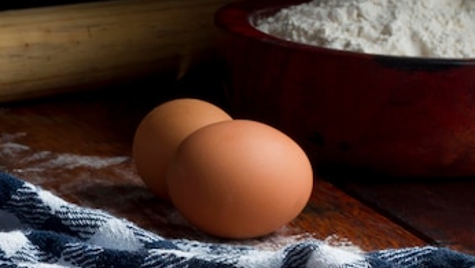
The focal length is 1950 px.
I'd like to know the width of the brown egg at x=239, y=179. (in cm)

4.9 centimetres

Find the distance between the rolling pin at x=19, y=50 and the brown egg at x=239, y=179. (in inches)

9.0 inches

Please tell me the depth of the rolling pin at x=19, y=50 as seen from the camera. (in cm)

99.2 centimetres

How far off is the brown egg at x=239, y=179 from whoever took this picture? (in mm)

795 millimetres

